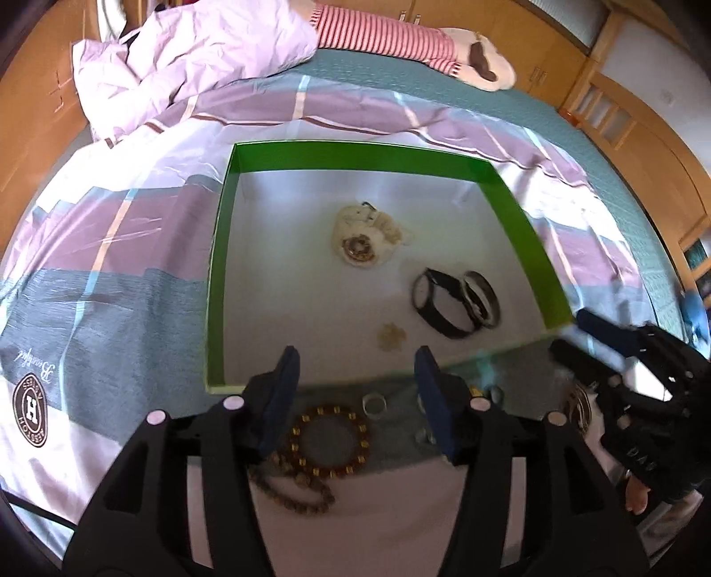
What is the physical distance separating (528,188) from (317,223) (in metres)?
0.361

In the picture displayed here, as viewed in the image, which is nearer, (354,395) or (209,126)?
(354,395)

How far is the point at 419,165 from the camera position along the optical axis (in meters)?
0.261

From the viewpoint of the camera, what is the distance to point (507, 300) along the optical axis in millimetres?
257

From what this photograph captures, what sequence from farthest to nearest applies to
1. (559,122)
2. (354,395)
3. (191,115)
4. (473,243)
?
(559,122) → (191,115) → (473,243) → (354,395)

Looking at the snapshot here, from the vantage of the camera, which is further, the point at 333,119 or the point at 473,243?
the point at 333,119

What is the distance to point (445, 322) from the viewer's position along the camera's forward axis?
0.212 m

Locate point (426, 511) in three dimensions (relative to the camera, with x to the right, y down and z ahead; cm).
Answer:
(5.5, 17.8, 15.2)

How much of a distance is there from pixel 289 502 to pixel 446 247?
10.84 inches

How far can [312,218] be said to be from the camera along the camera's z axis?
10.40 inches

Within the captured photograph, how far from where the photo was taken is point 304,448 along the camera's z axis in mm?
166

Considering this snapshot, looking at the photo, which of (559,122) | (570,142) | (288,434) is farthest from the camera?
(559,122)

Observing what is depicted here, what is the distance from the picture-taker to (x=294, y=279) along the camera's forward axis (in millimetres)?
229

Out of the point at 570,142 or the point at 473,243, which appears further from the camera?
the point at 570,142

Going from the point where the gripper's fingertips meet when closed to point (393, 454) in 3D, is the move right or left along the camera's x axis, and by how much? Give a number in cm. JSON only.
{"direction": "right", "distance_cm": 2.8}

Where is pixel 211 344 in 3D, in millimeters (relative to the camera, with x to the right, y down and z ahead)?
(-77, 33, 130)

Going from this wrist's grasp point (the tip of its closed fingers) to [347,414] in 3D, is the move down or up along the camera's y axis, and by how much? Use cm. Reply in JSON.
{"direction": "down", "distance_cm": 6.2}

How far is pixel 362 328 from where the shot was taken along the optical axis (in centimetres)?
21.9

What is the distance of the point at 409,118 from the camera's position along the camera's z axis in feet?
1.390

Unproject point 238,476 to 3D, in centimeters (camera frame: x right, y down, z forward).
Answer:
(-2.7, 4.5, 4.8)

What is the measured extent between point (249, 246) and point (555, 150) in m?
0.752

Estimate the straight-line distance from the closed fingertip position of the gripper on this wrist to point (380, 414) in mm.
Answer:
88

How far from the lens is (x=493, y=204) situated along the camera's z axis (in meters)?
0.269

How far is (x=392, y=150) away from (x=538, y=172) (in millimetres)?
380

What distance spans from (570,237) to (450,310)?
313 millimetres

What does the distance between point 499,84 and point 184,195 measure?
1.034 m

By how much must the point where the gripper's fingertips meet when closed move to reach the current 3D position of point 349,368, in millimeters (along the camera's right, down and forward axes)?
(-4, 30, 70)
